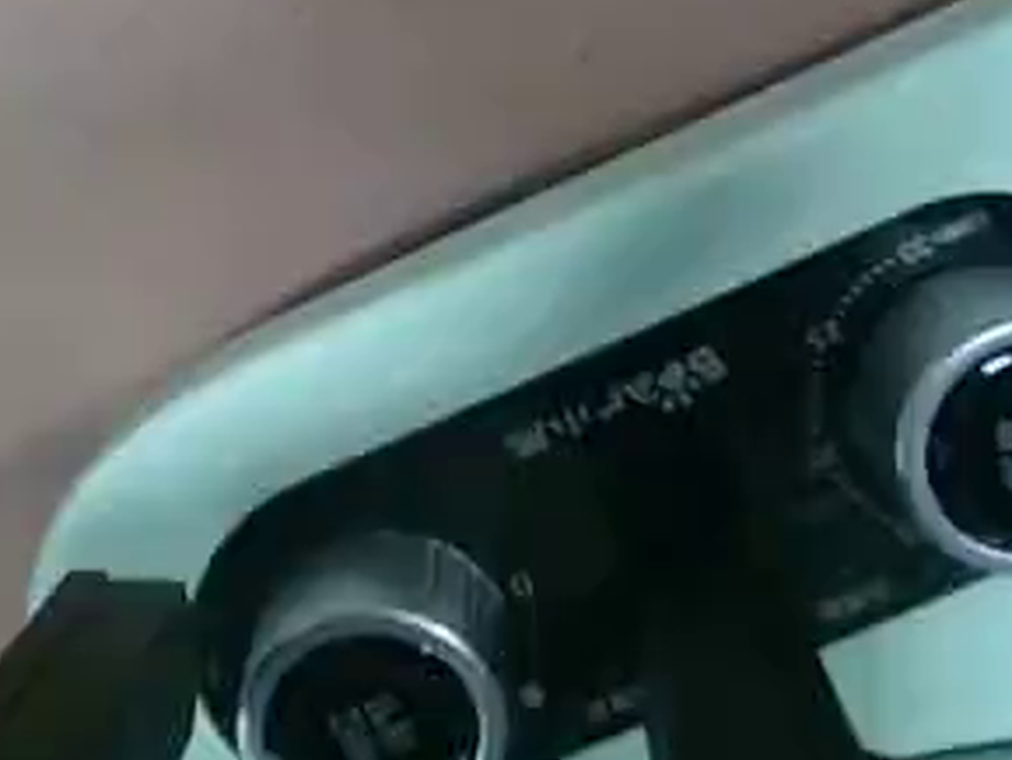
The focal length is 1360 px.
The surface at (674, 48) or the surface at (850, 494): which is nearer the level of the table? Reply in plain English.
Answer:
It's the surface at (674, 48).
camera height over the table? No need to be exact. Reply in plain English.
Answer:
The camera is at 22 centimetres.
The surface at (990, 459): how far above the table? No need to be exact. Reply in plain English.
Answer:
It's 7 centimetres up.
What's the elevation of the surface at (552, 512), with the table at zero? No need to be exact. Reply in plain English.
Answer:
Its height is 5 centimetres.
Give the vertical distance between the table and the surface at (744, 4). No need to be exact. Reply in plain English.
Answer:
It's 0 centimetres up.
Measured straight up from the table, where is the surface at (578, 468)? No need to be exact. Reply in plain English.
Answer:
It's 5 centimetres up.
